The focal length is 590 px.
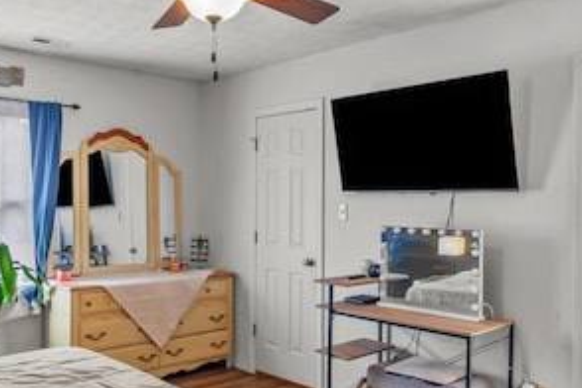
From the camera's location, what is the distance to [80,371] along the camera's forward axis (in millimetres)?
2343

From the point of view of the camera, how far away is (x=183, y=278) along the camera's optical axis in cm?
447

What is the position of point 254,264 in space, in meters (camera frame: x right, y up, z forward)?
(-0.33, -0.57, 4.82)

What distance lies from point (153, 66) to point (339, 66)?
141cm

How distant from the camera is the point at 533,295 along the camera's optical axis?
3.44m

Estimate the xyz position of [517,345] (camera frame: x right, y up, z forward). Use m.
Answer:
(1.18, -0.82, 3.49)

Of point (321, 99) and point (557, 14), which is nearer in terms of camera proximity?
point (557, 14)

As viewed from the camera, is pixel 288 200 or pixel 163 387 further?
pixel 288 200

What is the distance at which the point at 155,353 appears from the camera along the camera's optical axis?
425cm

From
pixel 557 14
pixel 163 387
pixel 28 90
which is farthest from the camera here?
pixel 28 90

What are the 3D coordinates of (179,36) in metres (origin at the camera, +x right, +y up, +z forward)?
(-0.73, 1.01, 3.70)

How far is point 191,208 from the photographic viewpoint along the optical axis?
16.7 ft

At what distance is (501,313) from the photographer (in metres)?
3.55

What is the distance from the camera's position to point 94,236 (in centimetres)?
438

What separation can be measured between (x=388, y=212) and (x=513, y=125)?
91 cm

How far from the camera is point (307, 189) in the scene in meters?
4.46

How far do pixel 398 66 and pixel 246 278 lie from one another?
2.06 metres

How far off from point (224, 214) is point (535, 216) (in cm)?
245

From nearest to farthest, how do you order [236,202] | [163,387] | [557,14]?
[163,387]
[557,14]
[236,202]

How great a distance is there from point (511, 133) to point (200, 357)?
2.73m

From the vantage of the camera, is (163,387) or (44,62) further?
(44,62)

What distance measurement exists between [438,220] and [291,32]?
4.80ft

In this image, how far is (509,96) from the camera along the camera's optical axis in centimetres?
348
